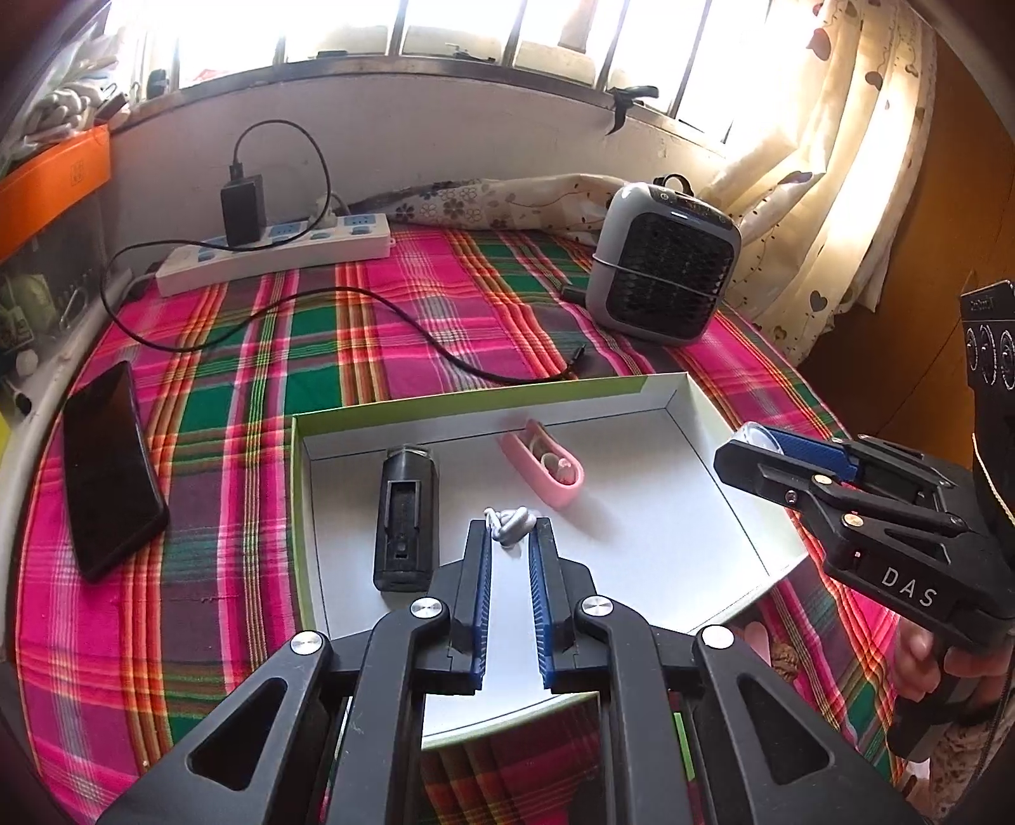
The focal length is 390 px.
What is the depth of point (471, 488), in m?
0.196
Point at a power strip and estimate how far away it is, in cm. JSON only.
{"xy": [361, 236], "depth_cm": 32.4}
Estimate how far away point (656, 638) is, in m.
0.066
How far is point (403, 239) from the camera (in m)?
0.389
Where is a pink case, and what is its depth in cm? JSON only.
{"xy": [558, 494], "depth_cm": 18.9}
